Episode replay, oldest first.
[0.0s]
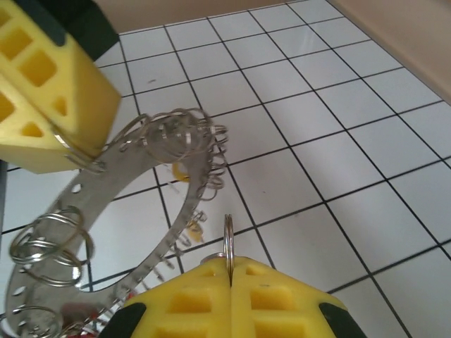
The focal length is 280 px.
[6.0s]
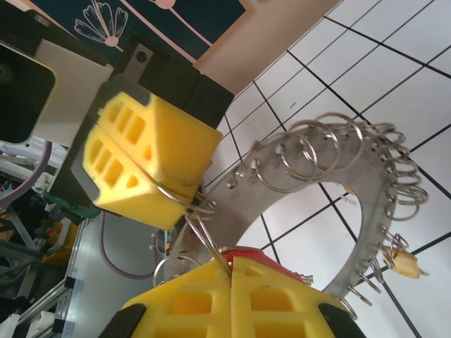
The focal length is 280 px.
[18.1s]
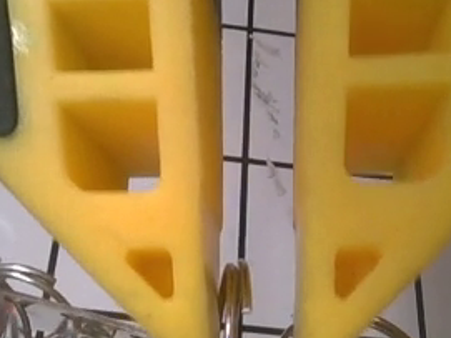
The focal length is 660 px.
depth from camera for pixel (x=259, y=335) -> It's roughly 33.9 cm from the lens.
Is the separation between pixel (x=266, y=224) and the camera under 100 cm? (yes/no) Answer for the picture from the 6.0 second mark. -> Yes.
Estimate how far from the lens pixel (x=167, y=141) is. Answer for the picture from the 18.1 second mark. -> It's roughly 7.2 cm from the lens.
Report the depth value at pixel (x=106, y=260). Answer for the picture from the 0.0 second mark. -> Looks like 32.2 cm.
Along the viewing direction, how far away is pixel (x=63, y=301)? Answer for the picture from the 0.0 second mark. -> The camera is 11.6 cm from pixel (x=63, y=301).
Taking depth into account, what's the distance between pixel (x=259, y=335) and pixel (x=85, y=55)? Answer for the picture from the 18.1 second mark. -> Somewhere around 28.0 cm.
